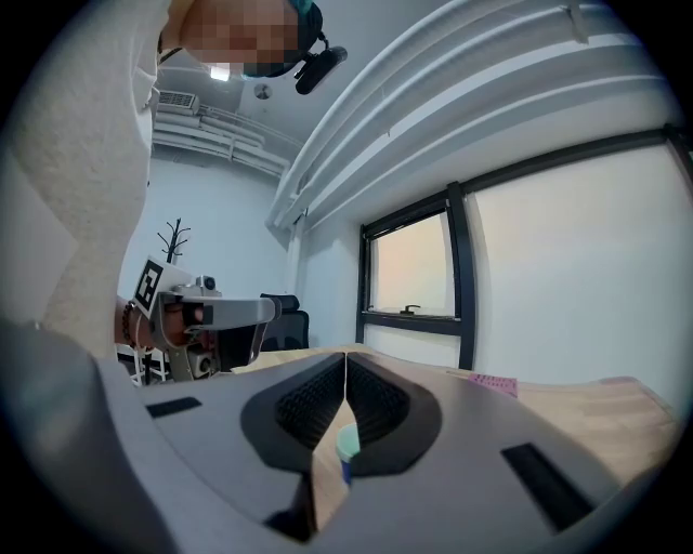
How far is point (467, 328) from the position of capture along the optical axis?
2.476ft

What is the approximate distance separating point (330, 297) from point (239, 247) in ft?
4.826

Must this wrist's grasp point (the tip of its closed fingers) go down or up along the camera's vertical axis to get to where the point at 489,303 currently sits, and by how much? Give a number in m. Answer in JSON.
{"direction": "down", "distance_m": 0.135}

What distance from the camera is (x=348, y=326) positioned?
142.9 centimetres

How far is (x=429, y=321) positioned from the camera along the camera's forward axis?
0.985 metres

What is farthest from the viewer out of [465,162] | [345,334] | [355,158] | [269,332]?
[345,334]

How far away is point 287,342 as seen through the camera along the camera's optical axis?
3.842 feet

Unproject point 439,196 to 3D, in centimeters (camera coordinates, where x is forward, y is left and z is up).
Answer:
(101.8, -66.1, 53.7)

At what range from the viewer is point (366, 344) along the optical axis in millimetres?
1460

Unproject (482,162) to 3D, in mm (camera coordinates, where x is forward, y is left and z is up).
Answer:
(672, -785, 629)

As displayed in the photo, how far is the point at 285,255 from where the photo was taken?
90.17 inches

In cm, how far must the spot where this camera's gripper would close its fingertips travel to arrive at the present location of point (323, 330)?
150.0

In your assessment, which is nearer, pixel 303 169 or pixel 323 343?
pixel 303 169

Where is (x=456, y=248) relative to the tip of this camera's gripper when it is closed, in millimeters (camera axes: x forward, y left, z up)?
(782, -682, 192)

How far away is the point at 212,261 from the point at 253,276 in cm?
56.6

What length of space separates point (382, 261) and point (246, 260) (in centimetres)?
174.1

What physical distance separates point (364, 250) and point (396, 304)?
2.046 feet

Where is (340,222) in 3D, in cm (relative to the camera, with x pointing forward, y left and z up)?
(154.4, 6.6, 47.5)

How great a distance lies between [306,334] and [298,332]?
84mm

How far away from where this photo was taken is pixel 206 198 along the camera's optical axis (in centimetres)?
170.5

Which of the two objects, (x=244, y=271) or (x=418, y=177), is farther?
(x=244, y=271)

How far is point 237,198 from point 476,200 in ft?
9.047

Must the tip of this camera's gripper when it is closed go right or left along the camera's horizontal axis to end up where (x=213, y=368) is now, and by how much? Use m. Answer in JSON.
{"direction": "left", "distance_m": 0.166}

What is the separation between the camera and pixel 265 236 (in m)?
2.164

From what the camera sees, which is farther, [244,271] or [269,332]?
[244,271]

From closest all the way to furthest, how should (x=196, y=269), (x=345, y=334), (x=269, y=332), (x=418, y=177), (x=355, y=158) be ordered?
(x=418, y=177)
(x=355, y=158)
(x=269, y=332)
(x=345, y=334)
(x=196, y=269)

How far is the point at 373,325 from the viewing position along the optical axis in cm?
142.5
